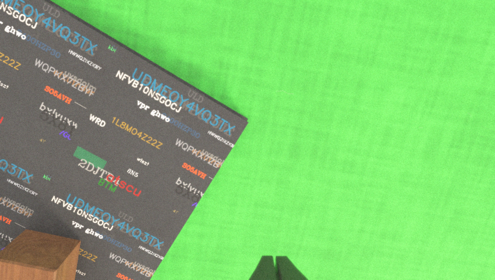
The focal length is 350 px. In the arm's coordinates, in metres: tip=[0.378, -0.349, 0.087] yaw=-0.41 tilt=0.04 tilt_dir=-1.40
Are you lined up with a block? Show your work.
Block: at (39, 257)
Going straight down, the gripper lands at: (256, 163)
Gap right in the picture ≈ -0.124 m
Gap up in the picture ≈ -0.044 m
Picture right, in the arm's axes = (cos(yaw), sin(yaw)) = (cos(-0.41), sin(-0.41)) = (0.917, -0.399)
Picture up, in the arm's axes = (-sin(yaw), cos(yaw)) = (0.399, 0.917)
Move = gap right × picture right + gap up × picture up = -0.124 × (0.917, -0.399) + (-0.044) × (0.399, 0.917) = (-0.131, 0.009) m
Target = tip + move = (0.378, -0.349) + (-0.131, 0.009) = (0.247, -0.340) m
Distance to move = √((-0.131)² + 0.009²) = 0.131 m
Lined up (within 0.02 m)? 0.131 ≥ 0.02, so no
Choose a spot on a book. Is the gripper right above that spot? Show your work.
Book: at (100, 142)
Going straight down, the gripper lands at: (256, 163)
Gap right in the picture ≈ -0.093 m
Gap up in the picture ≈ 0.018 m
Picture right, in the arm's axes = (cos(yaw), sin(yaw)) = (cos(-0.41), sin(-0.41)) = (0.917, -0.399)
Picture up, in the arm's axes = (-sin(yaw), cos(yaw)) = (0.399, 0.917)
Move = gap right × picture right + gap up × picture up = -0.093 × (0.917, -0.399) + 0.018 × (0.399, 0.917) = (-0.078, 0.054) m
Target = tip + move = (0.378, -0.349) + (-0.078, 0.054) = (0.300, -0.295) m
Distance to move = √((-0.078)² + 0.054²) = 0.095 m
Lined up (within 0.02 m)? 0.095 ≥ 0.02, so no
